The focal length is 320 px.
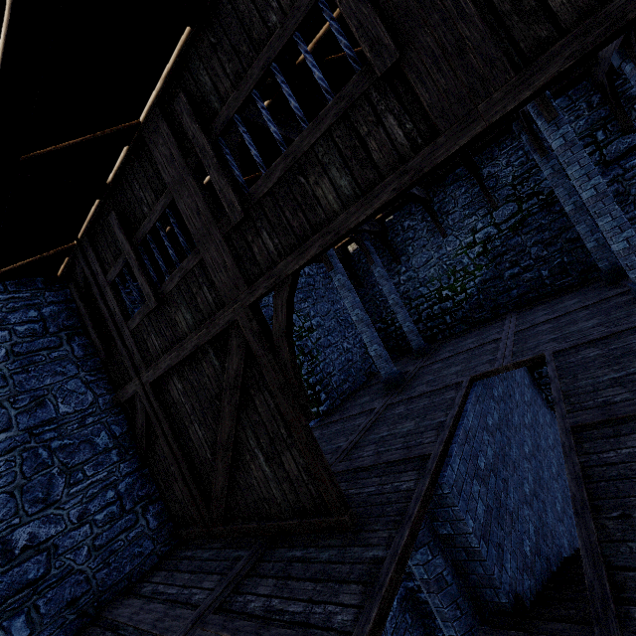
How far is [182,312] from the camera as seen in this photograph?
15.3 feet

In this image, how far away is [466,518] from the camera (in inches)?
165

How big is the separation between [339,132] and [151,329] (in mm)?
4169

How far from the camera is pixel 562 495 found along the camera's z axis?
27.4 ft

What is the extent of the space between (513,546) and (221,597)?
4.27 m

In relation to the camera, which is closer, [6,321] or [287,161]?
[287,161]

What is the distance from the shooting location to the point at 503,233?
12352 millimetres

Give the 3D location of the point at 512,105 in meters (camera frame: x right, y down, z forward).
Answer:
(1.31, -1.44, 2.15)

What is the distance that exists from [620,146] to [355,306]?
9992mm

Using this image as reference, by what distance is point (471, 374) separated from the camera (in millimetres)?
7305

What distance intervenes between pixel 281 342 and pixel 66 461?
4869 mm

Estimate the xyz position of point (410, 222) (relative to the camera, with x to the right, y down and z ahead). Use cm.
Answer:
(412, -426, 1412)

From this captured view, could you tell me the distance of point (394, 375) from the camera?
963cm

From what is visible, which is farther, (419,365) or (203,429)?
(419,365)

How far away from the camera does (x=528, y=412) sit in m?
9.52

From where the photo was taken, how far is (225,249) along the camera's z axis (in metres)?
3.89

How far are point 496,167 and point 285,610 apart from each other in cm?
1427

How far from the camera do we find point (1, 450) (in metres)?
5.03

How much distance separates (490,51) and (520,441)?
8.08 metres

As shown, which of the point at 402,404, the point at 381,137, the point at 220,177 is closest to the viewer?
the point at 381,137

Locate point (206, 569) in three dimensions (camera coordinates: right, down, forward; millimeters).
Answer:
(-1644, 3704, 4676)

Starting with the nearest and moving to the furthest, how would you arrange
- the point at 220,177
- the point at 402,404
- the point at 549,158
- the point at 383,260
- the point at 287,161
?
the point at 287,161 → the point at 220,177 → the point at 402,404 → the point at 549,158 → the point at 383,260

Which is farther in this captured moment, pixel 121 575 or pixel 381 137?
pixel 121 575
